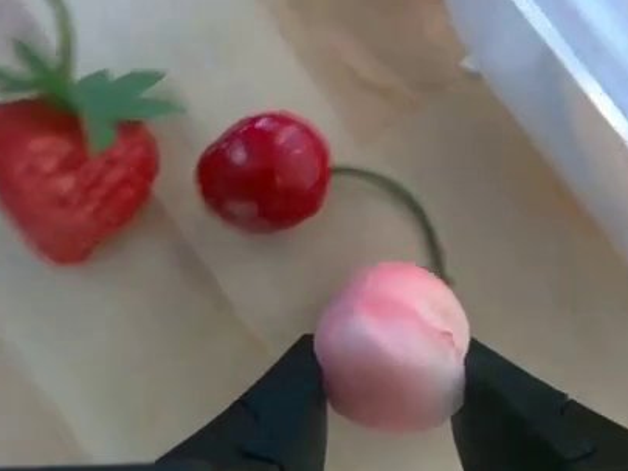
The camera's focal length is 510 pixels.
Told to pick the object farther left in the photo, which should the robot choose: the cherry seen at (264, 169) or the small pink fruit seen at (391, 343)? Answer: the cherry
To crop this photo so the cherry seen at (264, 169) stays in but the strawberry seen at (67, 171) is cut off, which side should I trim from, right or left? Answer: left
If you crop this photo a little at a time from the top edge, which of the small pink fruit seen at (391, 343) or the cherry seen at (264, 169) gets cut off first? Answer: the cherry
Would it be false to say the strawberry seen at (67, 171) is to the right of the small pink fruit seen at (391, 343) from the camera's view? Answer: yes
